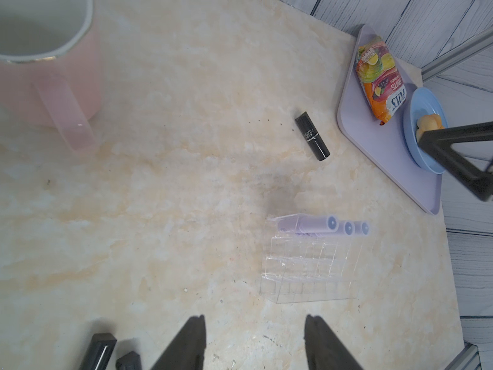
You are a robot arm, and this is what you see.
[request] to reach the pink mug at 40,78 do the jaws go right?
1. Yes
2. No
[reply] 2
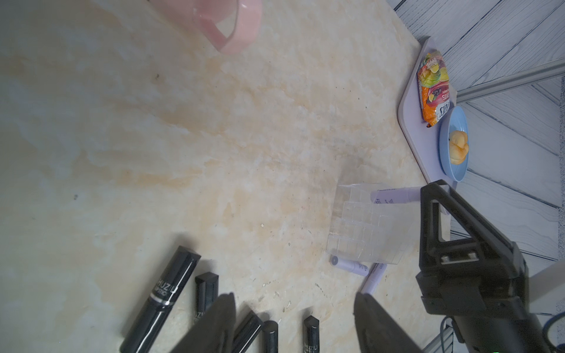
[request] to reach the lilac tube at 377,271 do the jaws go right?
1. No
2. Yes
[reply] 2
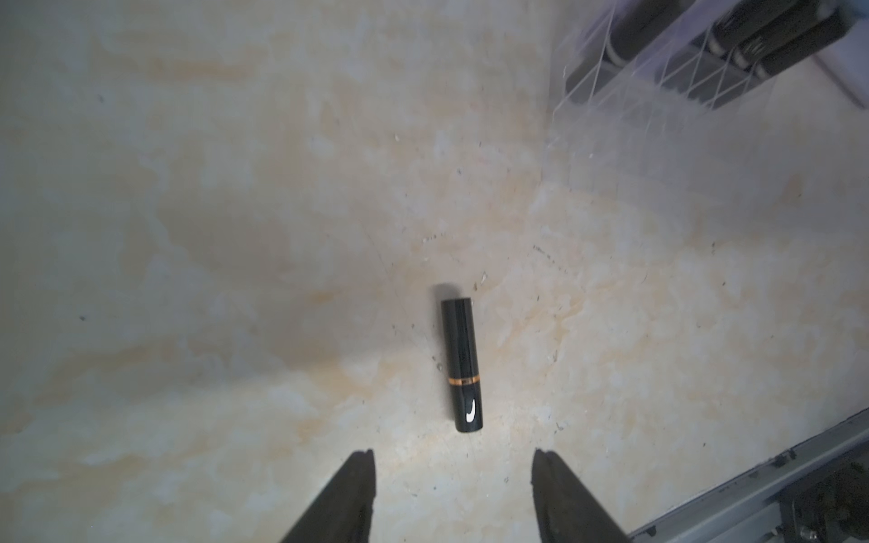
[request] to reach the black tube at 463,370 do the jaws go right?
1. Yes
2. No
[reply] 1
